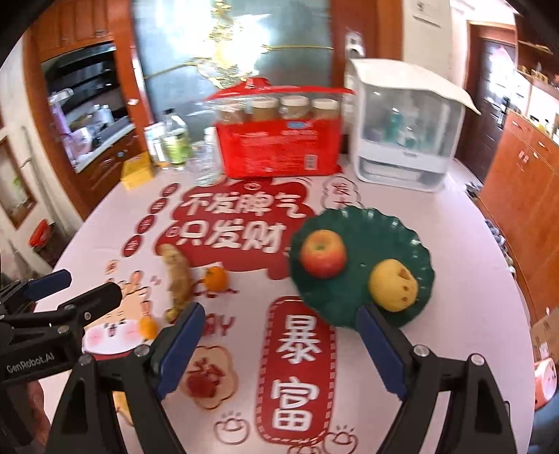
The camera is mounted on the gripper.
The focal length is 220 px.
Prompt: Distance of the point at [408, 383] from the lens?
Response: roughly 54 mm

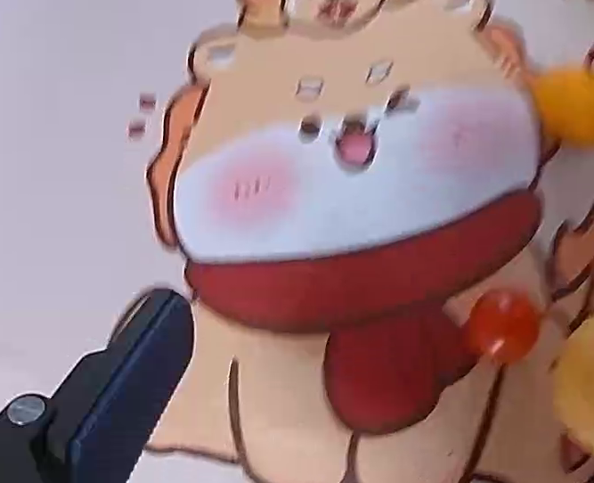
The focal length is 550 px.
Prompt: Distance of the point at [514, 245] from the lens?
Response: roughly 204 mm

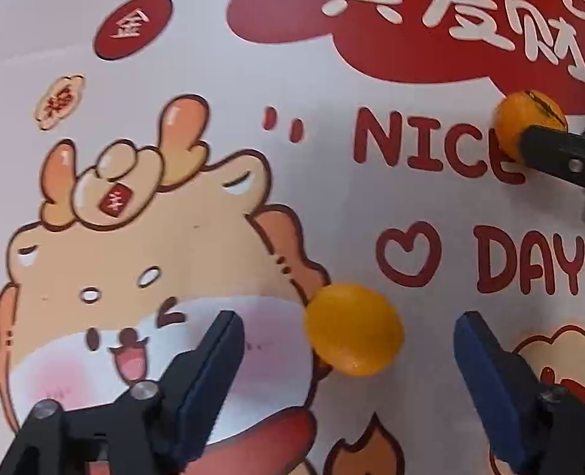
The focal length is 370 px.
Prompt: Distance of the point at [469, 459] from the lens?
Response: roughly 127 mm

